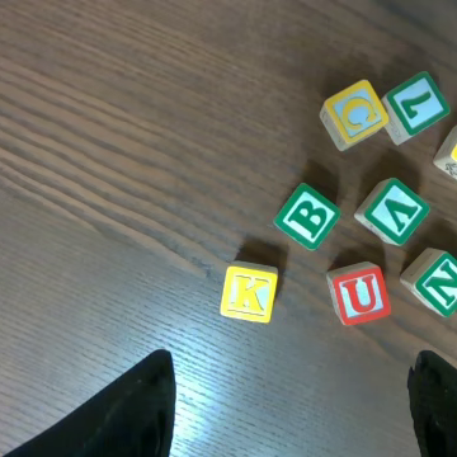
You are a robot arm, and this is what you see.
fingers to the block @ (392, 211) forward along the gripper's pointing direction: 15.3 cm
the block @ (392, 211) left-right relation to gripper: right
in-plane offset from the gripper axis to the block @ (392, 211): 6.1 cm to the right, 2.6 cm down
